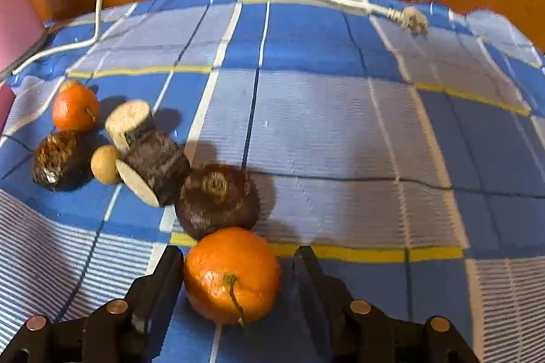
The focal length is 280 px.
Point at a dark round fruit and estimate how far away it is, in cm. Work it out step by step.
Pixel: (217, 197)
Edges: (175, 207), (256, 191)
Size in pixels = √((256 − 175)² + (207 − 191)²) = 83 px
True size ≈ 4.0 cm
Depth = focal length × true size / size in pixels = 280 × 4.0 / 83 = 13.5 cm
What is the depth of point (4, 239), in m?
0.124
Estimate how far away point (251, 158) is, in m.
0.173
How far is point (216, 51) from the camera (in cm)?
25.1
